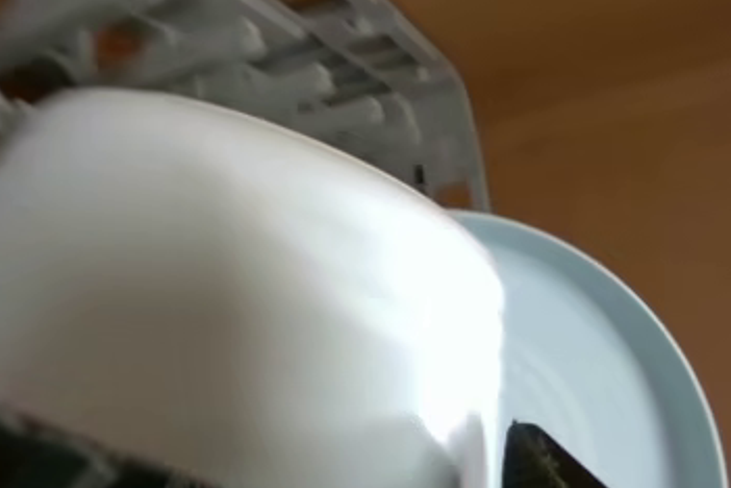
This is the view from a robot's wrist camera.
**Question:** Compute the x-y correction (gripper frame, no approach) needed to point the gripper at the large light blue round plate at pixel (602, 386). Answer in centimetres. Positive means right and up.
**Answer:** [8.7, -8.9]

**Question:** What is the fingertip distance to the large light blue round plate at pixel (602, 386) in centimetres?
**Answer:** 17.5

